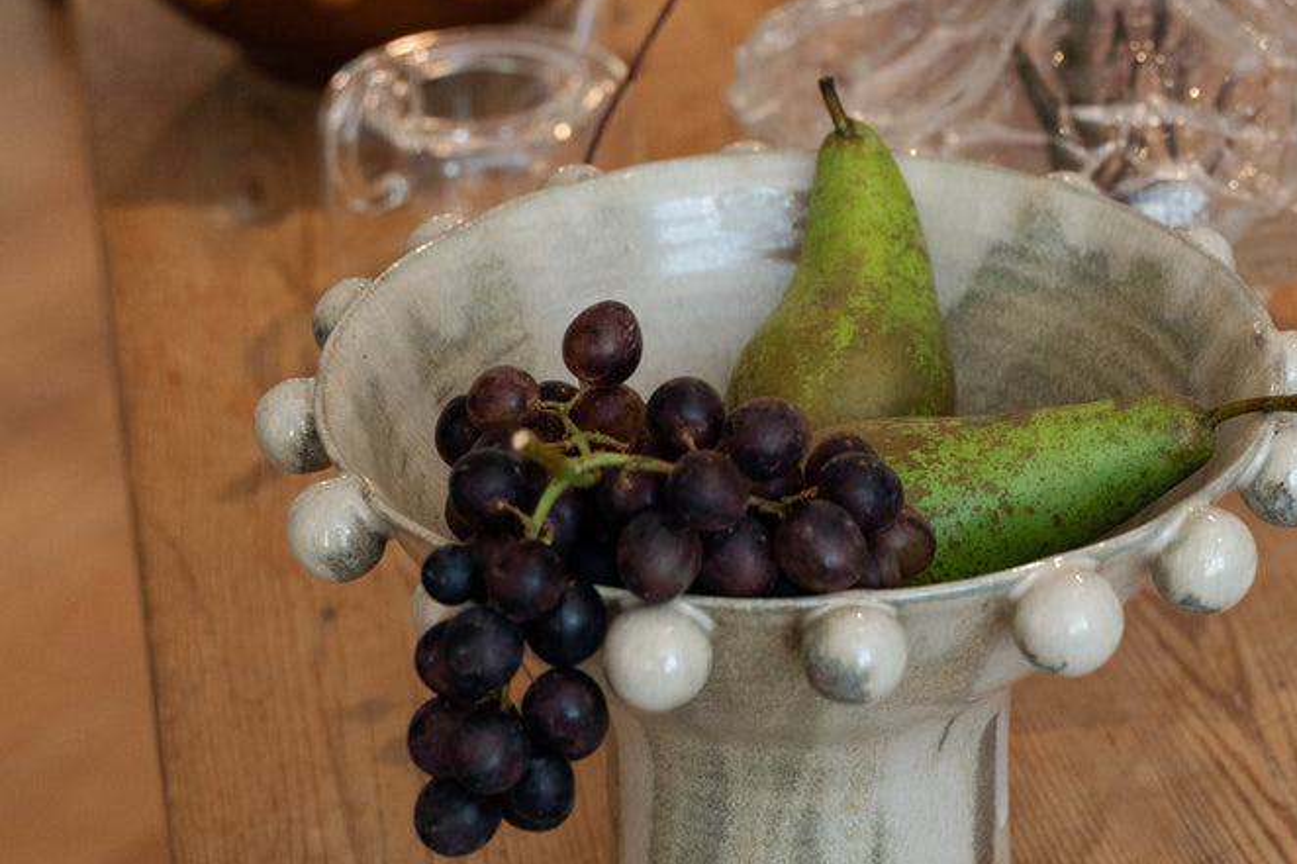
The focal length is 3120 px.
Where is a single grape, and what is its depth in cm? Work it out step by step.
Position in the image: (469, 653)
Endpoints: (420, 672), (522, 633)
Size in the image = sqrt((522 - 420)**2 + (672 - 633)**2) = 109 px
Real size ~ 2.5 cm
Distance from the camera = focal length * real size / size in the image = 3120 * 2.5 / 109 = 71.6 cm
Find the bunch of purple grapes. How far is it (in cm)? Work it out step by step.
Position in the image: (620, 531)
Endpoints: (408, 731), (788, 402)
Size in the image = sqrt((788 - 408)**2 + (731 - 402)**2) = 503 px
Real size ~ 11.9 cm
Distance from the camera = focal length * real size / size in the image = 3120 * 11.9 / 503 = 73.8 cm
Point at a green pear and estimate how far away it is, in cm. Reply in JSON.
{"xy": [1049, 473], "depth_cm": 81.0}
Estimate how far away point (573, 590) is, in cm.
73.3
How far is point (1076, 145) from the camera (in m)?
1.187
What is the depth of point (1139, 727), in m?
1.031
